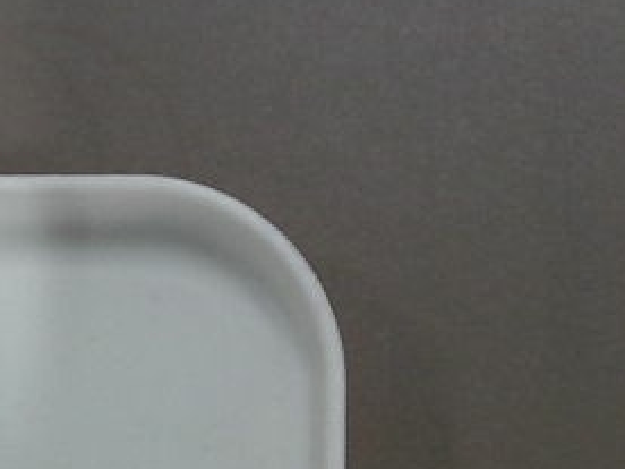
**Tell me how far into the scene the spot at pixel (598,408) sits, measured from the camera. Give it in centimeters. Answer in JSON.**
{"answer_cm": 18.6}

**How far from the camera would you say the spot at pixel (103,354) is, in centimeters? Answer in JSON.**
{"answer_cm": 18.7}

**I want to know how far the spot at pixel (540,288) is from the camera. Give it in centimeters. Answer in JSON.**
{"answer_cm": 18.9}

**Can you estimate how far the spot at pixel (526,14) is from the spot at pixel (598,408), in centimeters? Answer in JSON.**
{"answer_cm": 7.1}

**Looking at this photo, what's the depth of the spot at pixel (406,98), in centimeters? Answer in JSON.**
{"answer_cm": 19.4}

